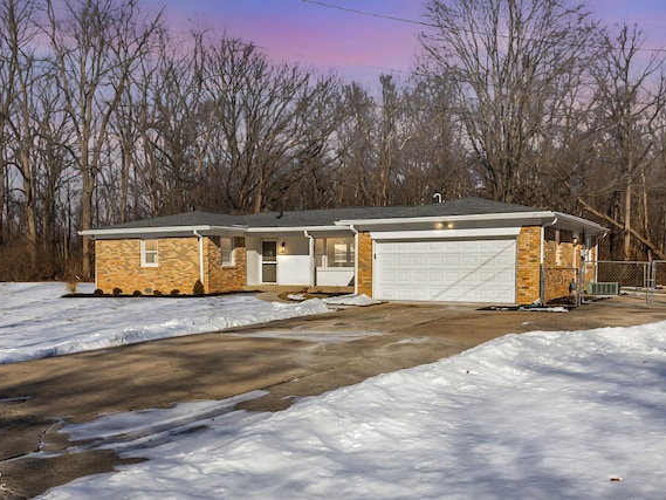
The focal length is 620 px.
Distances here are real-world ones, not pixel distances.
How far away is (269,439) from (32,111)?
4300 centimetres

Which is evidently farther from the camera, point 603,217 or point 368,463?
point 603,217

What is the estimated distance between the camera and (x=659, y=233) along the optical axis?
1741 inches

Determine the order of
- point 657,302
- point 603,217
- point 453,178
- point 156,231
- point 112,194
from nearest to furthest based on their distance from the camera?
point 657,302 → point 156,231 → point 603,217 → point 453,178 → point 112,194

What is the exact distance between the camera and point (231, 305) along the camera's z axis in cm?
1998

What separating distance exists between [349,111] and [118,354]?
36.9 meters

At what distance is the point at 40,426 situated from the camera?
6251 mm

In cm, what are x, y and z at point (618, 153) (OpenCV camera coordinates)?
(1805, -607, 3938)

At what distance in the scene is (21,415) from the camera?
6.70m

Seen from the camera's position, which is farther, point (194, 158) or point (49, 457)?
point (194, 158)

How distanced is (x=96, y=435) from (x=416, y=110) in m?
41.7

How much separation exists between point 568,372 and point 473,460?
4356 millimetres

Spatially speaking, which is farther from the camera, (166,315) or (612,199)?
(612,199)

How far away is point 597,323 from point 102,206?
170 feet

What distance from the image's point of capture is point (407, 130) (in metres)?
44.8

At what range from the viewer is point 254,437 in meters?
5.41

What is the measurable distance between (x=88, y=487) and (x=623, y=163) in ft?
126

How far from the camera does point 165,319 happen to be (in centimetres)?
1592

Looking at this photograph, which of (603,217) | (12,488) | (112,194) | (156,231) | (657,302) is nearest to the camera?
(12,488)

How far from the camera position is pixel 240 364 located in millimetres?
9400

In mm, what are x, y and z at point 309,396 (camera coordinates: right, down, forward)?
(-274, 1708, 7236)

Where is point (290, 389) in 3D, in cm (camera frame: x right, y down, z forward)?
(-52, 173, 767)

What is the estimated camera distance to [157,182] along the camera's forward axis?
44246mm
